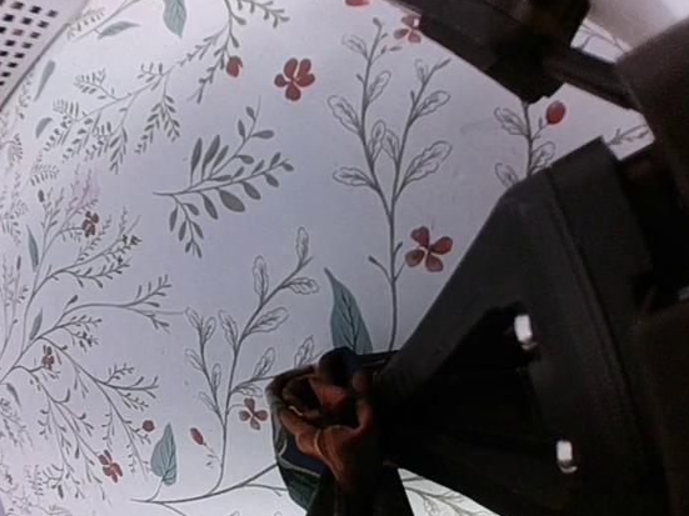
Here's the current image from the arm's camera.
Input: I want to know how far point (295, 332) is from the camera. Tell me briefly.
Output: Relative to the camera, point (295, 332) sits at a depth of 14.2 cm.
Input: Say whether point (518, 204) is located less than 9 cm from the camera that shot this. Reply YES or NO.
Output: YES.
Input: Does point (43, 301) fall at a range of less than 10 cm from the camera? Reply YES or NO.
Output: NO.
Input: Tell me: point (442, 422) or point (373, 108), which is nearer the camera? Tell me briefly.
Output: Of the two, point (442, 422) and point (373, 108), the one nearest the camera is point (442, 422).
